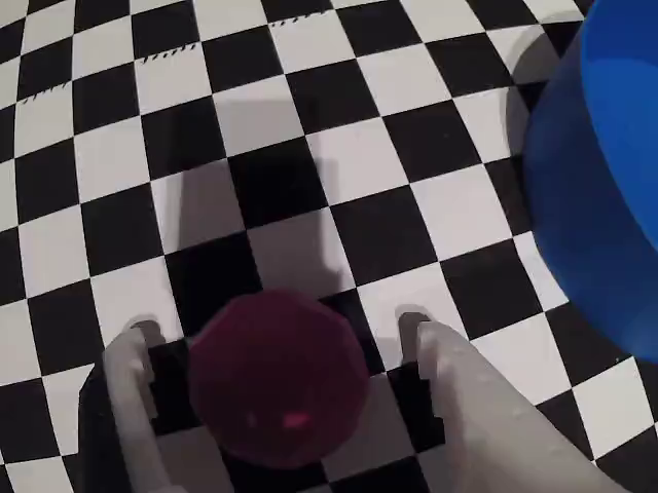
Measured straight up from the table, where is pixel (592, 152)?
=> Its height is 3.8 cm.
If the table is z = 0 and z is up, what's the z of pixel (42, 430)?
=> It's 0.0 cm up.
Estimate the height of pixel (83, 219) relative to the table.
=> Its height is 0.0 cm.
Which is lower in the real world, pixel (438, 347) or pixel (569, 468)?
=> Pixel (438, 347) is lower.
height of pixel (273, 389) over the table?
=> Its height is 2.8 cm.
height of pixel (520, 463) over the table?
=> Its height is 4.7 cm.
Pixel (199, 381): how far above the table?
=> Its height is 2.4 cm.
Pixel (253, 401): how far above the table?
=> It's 2.8 cm up.
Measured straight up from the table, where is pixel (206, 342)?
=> Its height is 2.5 cm.
